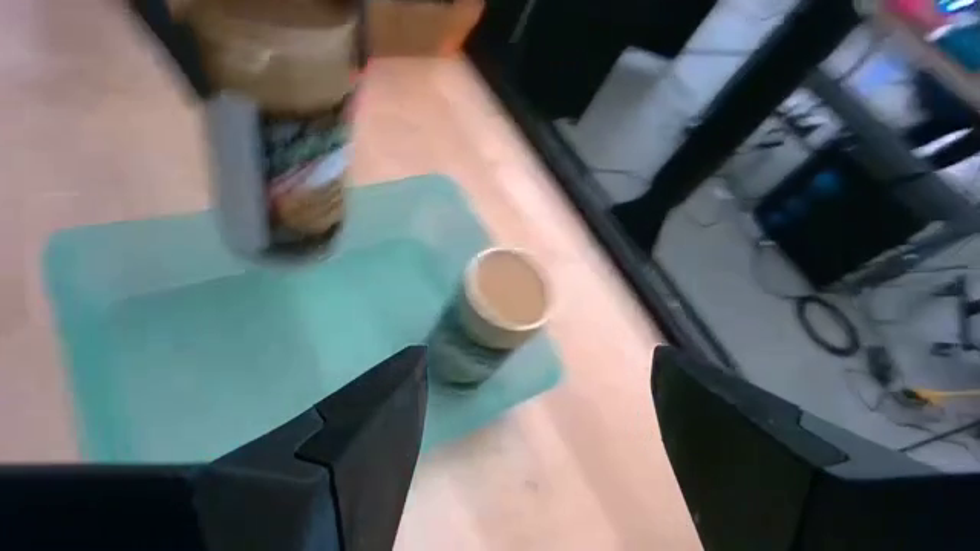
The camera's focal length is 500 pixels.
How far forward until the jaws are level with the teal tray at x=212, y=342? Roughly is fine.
19 centimeters
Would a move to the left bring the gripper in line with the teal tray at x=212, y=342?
yes
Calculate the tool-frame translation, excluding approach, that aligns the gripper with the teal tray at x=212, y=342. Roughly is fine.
20 centimeters left / 10 centimeters down
